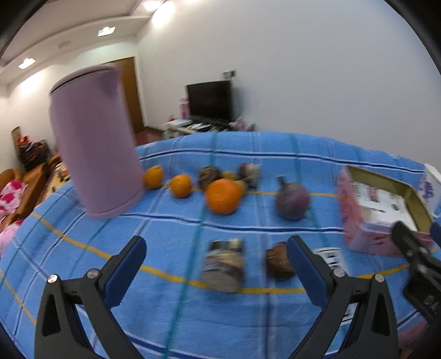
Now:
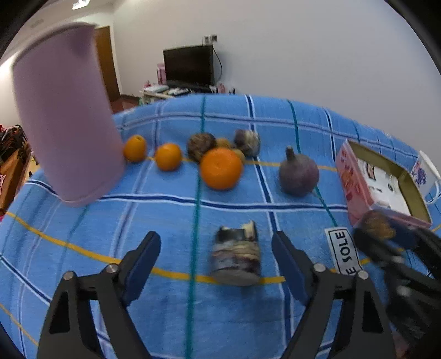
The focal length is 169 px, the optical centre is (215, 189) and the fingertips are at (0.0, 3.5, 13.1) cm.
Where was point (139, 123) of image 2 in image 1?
[158, 155]
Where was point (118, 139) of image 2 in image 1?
[140, 168]
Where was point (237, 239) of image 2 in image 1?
[223, 248]
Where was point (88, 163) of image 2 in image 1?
[114, 184]
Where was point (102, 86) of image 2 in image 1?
[126, 122]
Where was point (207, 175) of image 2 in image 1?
[211, 201]
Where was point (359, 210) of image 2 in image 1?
[351, 230]
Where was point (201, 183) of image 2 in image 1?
[206, 208]
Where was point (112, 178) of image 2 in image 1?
[131, 199]
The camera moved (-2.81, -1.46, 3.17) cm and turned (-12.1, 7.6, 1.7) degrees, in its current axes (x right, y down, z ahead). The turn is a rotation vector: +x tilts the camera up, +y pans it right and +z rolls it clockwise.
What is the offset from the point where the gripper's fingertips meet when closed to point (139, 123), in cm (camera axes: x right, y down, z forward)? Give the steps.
Same point in image 1: (158, 155)
Lens distortion: too large to triangulate
Estimated depth ≈ 26.1 cm
Right of the camera ≈ -13.5 cm
Down from the camera ≈ -11.5 cm
From the fingertips = (right, down, depth) - fingertips = (-13.5, -11.5, 26.1) - (0.0, 3.5, 13.1) = (-13.5, -15.0, 13.0) cm
Between the fingers? no
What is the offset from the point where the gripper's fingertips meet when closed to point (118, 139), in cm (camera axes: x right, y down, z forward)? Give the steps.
Same point in image 1: (140, 168)
Lens distortion: too large to triangulate
Estimated depth ≈ 21.1 cm
Right of the camera ≈ -14.2 cm
Down from the camera ≈ -7.3 cm
From the fingertips = (right, down, depth) - fingertips = (-14.2, -7.3, 21.1) - (0.0, 3.5, 13.1) = (-14.2, -10.8, 8.0) cm
Between the fingers? no
